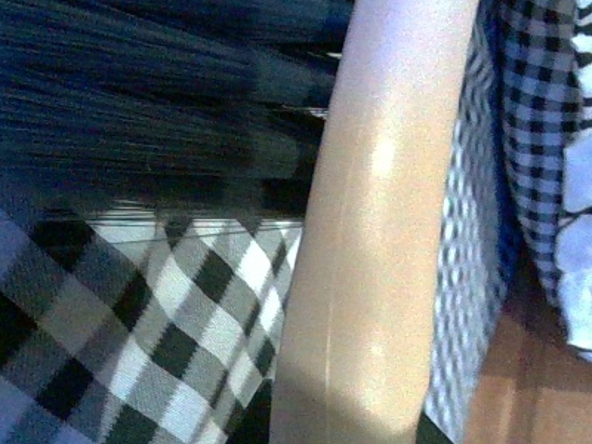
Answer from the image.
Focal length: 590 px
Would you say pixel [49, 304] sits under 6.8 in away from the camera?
Yes.
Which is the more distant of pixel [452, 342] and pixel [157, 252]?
Pixel [452, 342].
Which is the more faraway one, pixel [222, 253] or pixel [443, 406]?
Pixel [443, 406].
